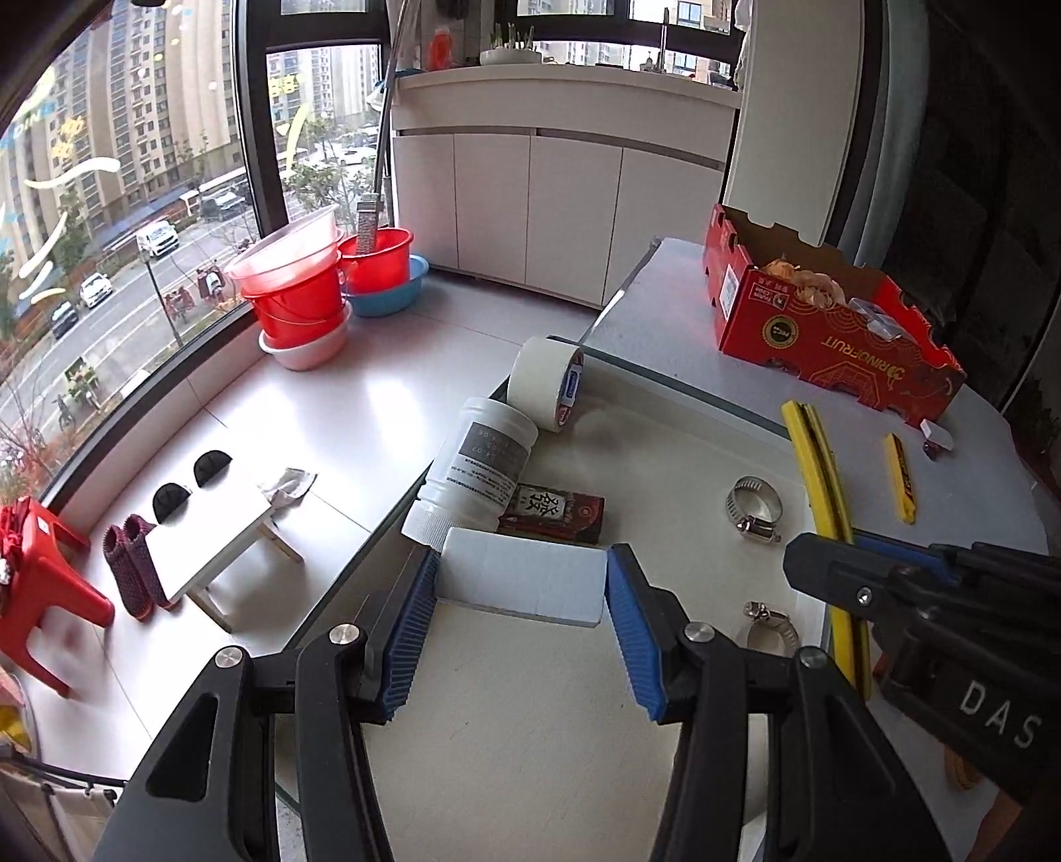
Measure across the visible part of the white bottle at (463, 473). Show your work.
Real size ≈ 3.6 cm
Edges: (434, 459), (511, 497)
Size in the image = √((511 − 434)² + (497 − 459)²) = 86 px
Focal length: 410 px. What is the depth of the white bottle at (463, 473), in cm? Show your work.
Distance = focal length × real size / size in the image = 410 × 3.6 / 86 = 17.2 cm
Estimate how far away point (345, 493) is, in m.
0.858
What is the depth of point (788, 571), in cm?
10.7
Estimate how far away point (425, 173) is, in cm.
118.1
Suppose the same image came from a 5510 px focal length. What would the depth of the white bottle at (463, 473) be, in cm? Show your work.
Distance = focal length × real size / size in the image = 5510 × 3.6 / 86 = 230.7 cm
